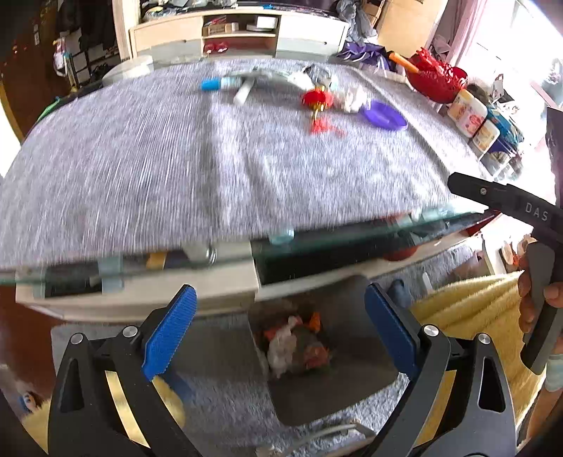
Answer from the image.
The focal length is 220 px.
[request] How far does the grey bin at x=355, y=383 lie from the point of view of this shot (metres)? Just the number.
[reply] 0.230
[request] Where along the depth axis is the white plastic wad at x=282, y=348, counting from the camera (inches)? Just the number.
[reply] 16.0
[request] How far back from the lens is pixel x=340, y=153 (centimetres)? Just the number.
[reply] 21.1
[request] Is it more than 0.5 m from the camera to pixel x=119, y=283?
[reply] no
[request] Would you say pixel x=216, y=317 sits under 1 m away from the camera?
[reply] yes
